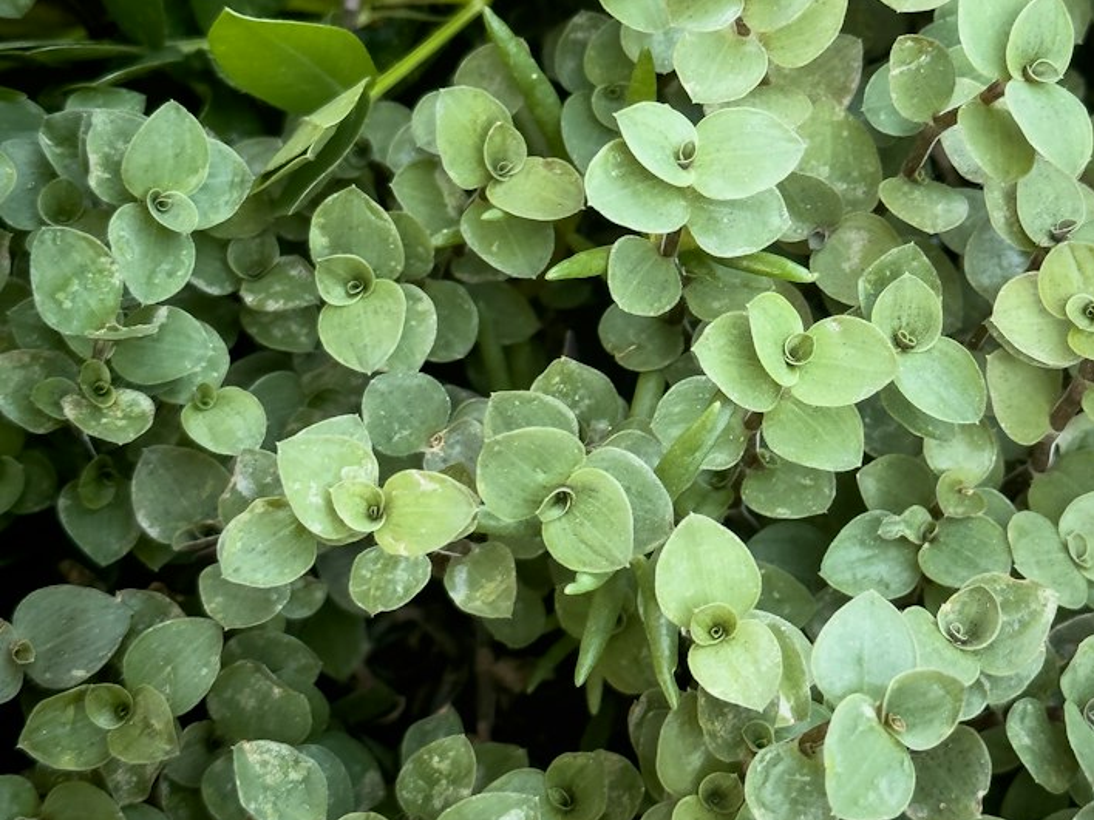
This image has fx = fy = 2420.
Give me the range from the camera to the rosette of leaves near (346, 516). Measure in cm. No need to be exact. approximately 23 cm
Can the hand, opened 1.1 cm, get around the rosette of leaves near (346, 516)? no
